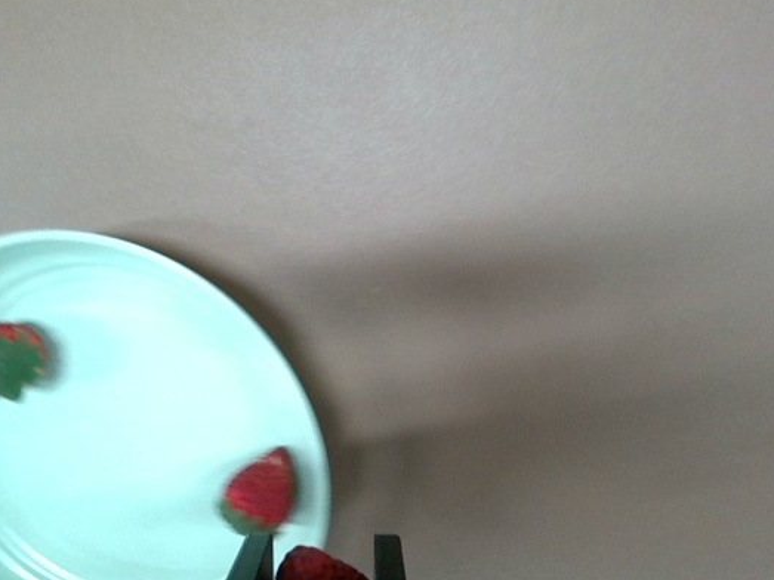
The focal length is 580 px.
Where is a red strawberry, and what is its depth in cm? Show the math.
Position in the image: (261, 491)
Opposite edges: (233, 525), (292, 465)
Apparent span = sqrt((292 - 233)^2 + (525 - 465)^2) = 84 px
Real span ≈ 3.3 cm
Depth = focal length * real span / apparent span = 580 * 3.3 / 84 = 22.8 cm
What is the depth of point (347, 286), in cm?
22.6
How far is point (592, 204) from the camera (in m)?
0.21
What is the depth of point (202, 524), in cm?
25.9
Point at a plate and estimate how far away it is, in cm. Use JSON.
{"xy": [61, 503], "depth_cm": 26.6}
